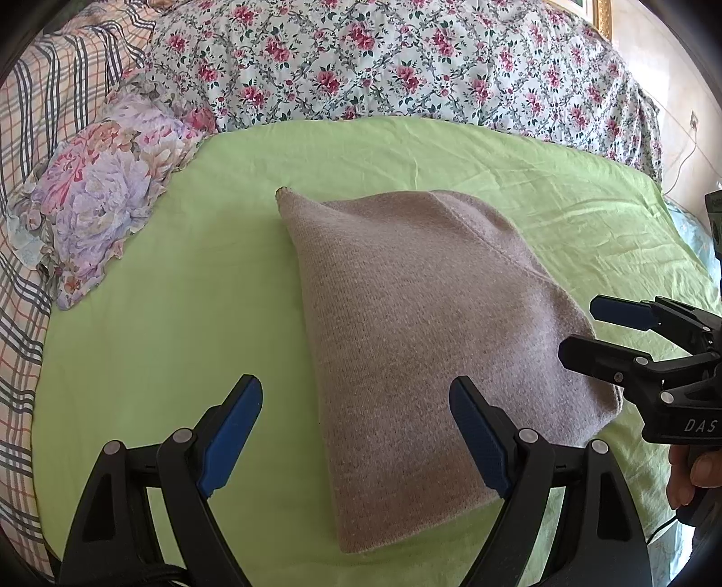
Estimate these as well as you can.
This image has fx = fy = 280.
Operator: Where in the image can you see a beige knitted garment?
Robot: (420, 343)
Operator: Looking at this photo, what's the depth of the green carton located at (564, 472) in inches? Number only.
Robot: not in the image
Operator: For this image, determine the depth of point (212, 454). In inches, please. Number only.
Robot: 2.6
Operator: Tell me the distance from the viewpoint to point (557, 416). In inches, please. Number only.
Robot: 5.8
Operator: Give a pixel on the green sheet, and its distance along the optical axis in inches.
Robot: (158, 316), 9.4 in
